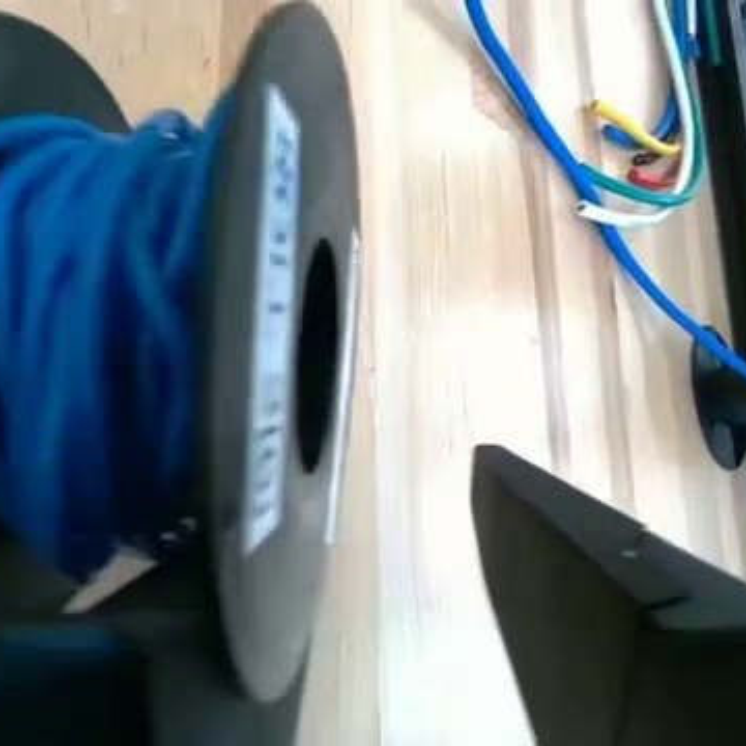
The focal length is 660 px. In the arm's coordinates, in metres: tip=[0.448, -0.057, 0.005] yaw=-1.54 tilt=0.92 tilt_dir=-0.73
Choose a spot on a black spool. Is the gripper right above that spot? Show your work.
Black spool: at (738, 407)
Where the gripper would land: (322, 484)
Error right in the image ≈ 0.237 m
Error up in the image ≈ 0.046 m
Image right, in the arm's axes = (cos(yaw), sin(yaw)) = (cos(-1.54), sin(-1.54)) = (0.031, -1.000)
Image up, in the arm's axes = (-sin(yaw), cos(yaw)) = (1.000, 0.031)
Move = error right × image right + error up × image up = 0.237 × (0.031, -1.000) + 0.046 × (1.000, 0.031) = (0.053, -0.236) m
New position = tip + move = (0.448, -0.057) + (0.053, -0.236) = (0.501, -0.293) m
Distance to move = √(0.053² + (-0.236)²) = 0.242 m
Lined up (within 0.02 m)? 0.242 ≥ 0.02, so no
